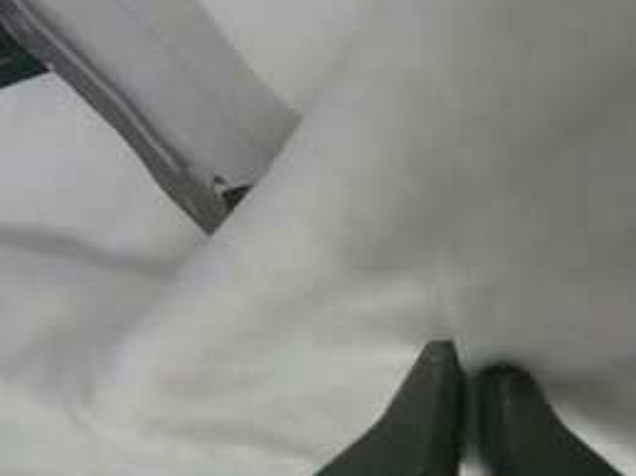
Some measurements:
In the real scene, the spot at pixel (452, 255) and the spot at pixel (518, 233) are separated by 1.2 centimeters, point to point.
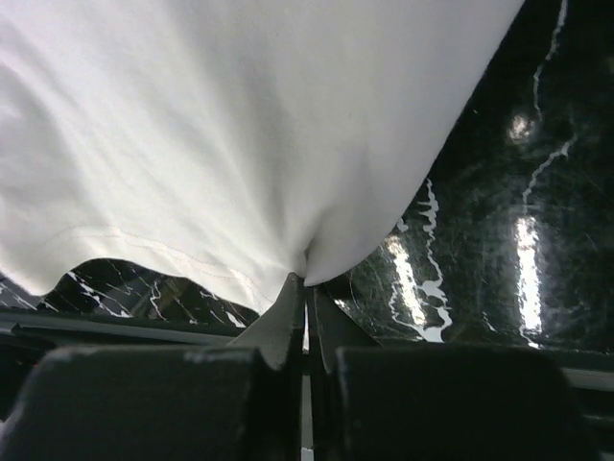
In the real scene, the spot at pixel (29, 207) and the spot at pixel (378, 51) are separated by 15.0 centimeters, point to point.
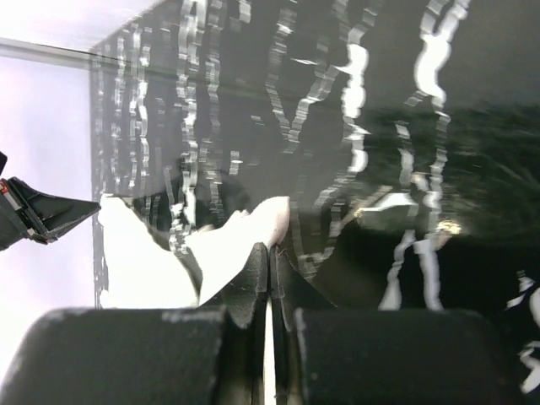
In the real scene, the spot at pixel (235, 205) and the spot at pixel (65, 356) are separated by 19.1 centimeters, point to point.
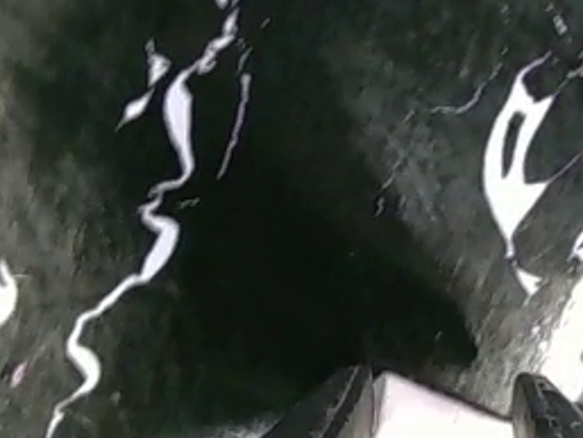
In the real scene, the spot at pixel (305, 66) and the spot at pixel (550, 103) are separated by 4.2 centimeters, point to point.
